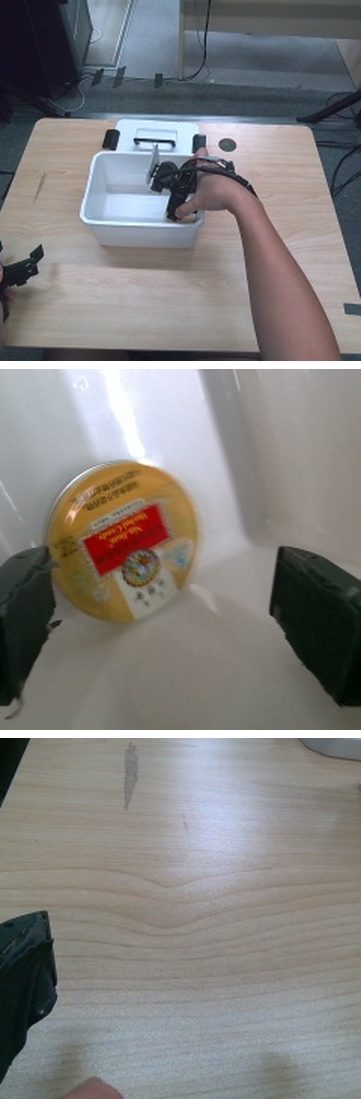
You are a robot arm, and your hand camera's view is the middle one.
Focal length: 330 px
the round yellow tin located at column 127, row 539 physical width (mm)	76
